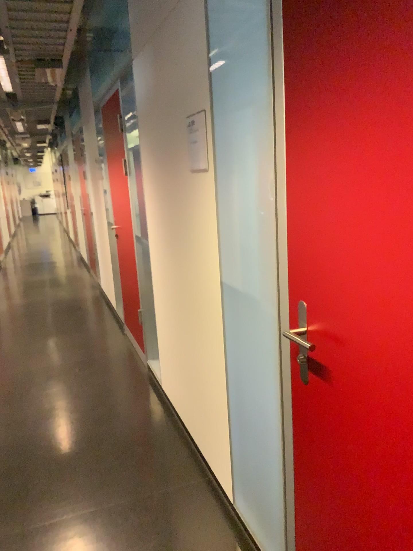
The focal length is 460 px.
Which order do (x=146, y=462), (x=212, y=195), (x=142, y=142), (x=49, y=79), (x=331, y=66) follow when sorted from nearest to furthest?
1. (x=331, y=66)
2. (x=212, y=195)
3. (x=146, y=462)
4. (x=142, y=142)
5. (x=49, y=79)

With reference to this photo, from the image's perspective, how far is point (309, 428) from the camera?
1267mm

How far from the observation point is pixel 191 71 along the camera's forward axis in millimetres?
1805

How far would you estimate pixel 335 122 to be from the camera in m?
0.98

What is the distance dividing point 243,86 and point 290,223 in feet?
1.55

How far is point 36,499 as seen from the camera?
220cm

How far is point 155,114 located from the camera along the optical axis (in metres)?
2.44

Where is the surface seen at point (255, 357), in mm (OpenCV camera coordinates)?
(171, 298, 1565)

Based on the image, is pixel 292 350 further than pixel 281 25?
Yes

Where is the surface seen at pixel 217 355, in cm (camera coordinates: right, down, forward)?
(5, 36, 194)

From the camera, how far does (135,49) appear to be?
253 centimetres

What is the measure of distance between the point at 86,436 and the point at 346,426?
6.58 ft

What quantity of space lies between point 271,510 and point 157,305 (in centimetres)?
165

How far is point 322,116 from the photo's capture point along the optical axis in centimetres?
102

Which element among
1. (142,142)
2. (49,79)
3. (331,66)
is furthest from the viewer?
(49,79)

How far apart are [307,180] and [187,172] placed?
3.26 feet

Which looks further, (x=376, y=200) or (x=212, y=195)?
(x=212, y=195)

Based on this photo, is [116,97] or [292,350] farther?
[116,97]

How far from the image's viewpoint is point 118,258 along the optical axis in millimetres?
4340

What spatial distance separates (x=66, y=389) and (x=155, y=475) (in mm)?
1270

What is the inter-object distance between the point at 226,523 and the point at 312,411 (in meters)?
1.04

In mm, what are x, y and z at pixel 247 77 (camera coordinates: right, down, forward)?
(122, -561, 1347)

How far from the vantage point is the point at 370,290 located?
3.10 ft
